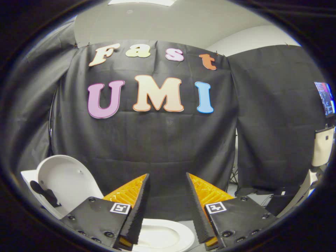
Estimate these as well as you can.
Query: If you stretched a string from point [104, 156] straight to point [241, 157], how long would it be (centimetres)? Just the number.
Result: 119.8
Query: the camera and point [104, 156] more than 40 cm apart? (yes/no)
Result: Yes.
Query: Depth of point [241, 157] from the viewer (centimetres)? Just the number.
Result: 94.2
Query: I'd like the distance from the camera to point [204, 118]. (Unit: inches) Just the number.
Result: 31.4
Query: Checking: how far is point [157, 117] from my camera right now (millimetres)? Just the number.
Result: 704
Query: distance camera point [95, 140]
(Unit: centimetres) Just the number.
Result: 63.2
